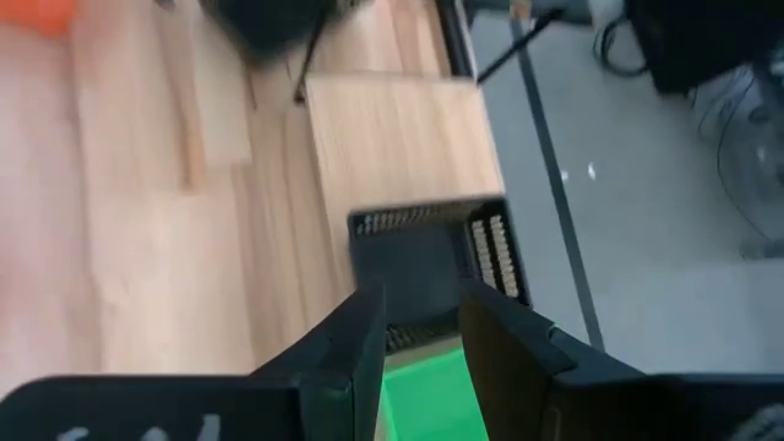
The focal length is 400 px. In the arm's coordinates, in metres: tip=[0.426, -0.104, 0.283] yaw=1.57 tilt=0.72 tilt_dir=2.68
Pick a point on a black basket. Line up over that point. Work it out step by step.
Black basket: pixel (422, 256)
Spot straight below the gripper: (288, 322)
Error right in the picture ≈ 0.118 m
Error up in the picture ≈ 0.063 m
Picture right, in the arm's axes = (cos(yaw), sin(yaw)) = (cos(1.57), sin(1.57)) = (0.001, 1.000)
Picture up, in the arm's axes = (-sin(yaw), cos(yaw)) = (-1.000, 0.001)
Move = error right × picture right + error up × picture up = 0.118 × (0.001, 1.000) + 0.063 × (-1.000, 0.001) = (-0.063, 0.118) m
Target = tip + move = (0.426, -0.104) + (-0.063, 0.118) = (0.363, 0.014) m
Length of the move = √((-0.063)² + 0.118²) = 0.134 m
Lined up already (within 0.02 m)? 0.134 ≥ 0.02, so no
